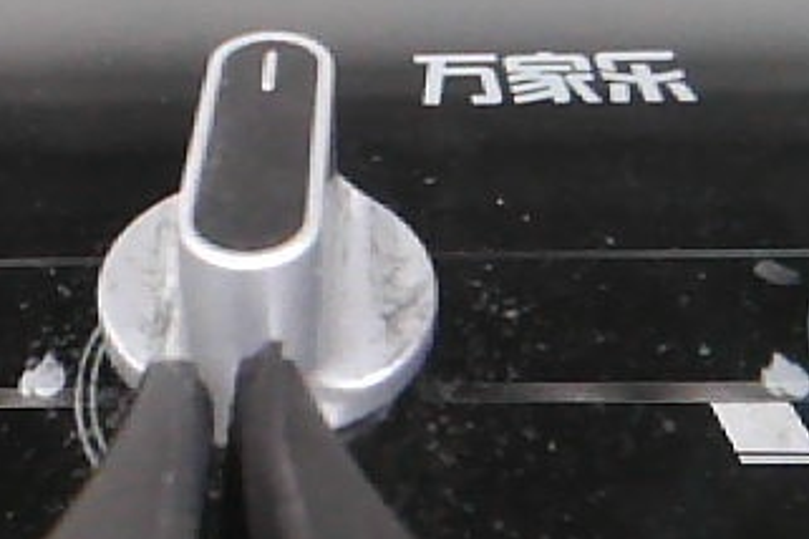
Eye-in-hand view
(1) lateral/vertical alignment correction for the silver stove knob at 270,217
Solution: Move 0.2 inches to the right and 0.5 inches up to align with the silver stove knob at 270,217.
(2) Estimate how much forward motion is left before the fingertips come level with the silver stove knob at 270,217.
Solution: 0.8 inches ahead.
